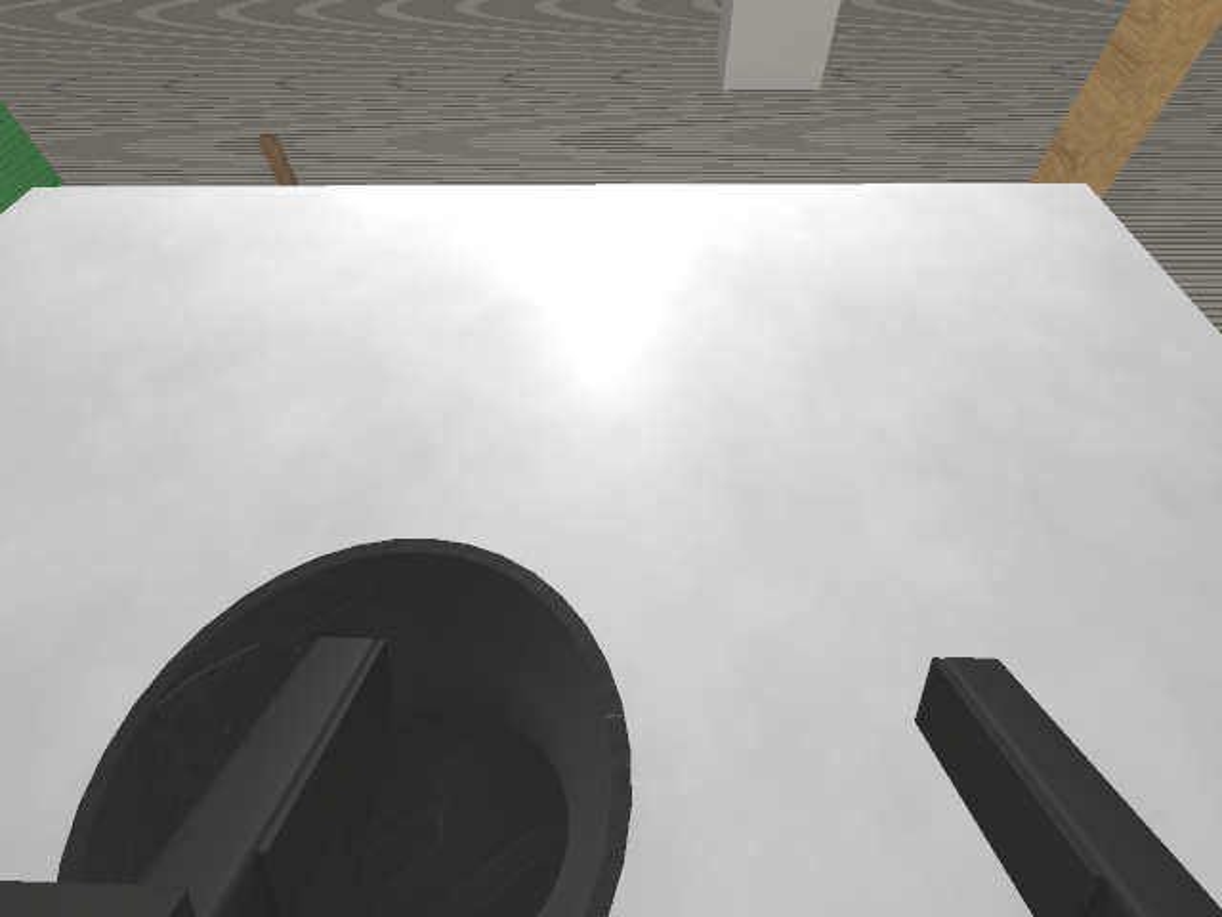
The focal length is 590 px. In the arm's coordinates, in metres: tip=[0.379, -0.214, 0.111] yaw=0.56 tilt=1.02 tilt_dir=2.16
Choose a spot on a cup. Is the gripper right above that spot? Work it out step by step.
Cup: at (442, 751)
Going straight down, the gripper lands at: (644, 760)
Error right in the image ≈ -0.057 m
Error up in the image ≈ 0.000 m
Image right, in the arm's axes = (cos(yaw), sin(yaw)) = (cos(0.56), sin(0.56)) = (0.847, 0.531)
Image up, in the arm's axes = (-sin(yaw), cos(yaw)) = (-0.531, 0.847)
Move = error right × image right + error up × image up = -0.057 × (0.847, 0.531) + 0.000 × (-0.531, 0.847) = (-0.048, -0.030) m
Goal = tip + move = (0.379, -0.214) + (-0.048, -0.030) = (0.331, -0.244) m
Distance to move = √((-0.048)² + (-0.030)²) = 0.057 m
Lined up (within 0.02 m)? 0.057 ≥ 0.02, so no
